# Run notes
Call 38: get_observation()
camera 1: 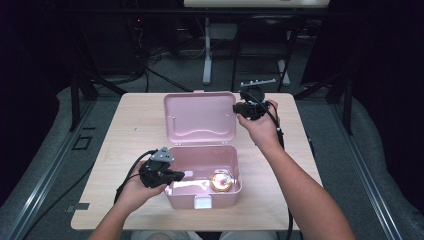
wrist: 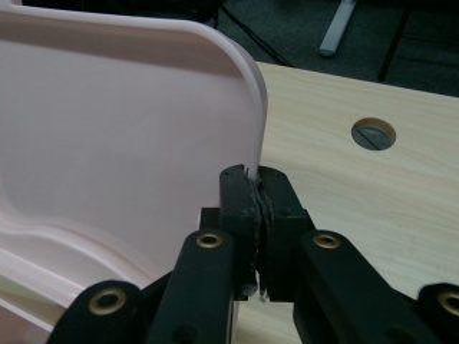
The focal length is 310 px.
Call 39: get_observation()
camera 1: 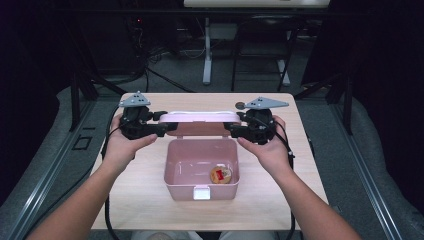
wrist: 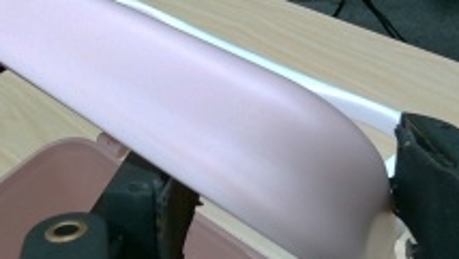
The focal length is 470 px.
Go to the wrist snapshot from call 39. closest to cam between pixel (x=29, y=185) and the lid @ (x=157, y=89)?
The lid @ (x=157, y=89)

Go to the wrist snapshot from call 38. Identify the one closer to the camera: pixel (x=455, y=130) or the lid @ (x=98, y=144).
The lid @ (x=98, y=144)

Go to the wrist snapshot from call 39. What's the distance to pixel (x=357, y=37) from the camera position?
0.540 meters

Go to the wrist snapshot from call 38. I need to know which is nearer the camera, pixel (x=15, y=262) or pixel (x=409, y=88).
Pixel (x=15, y=262)

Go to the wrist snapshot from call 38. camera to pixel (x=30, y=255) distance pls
0.219 meters

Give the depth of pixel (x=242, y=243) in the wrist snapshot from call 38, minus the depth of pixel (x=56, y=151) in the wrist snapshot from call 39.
-0.209 meters

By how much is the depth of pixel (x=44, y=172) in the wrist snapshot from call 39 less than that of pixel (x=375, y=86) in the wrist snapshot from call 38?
0.120 meters

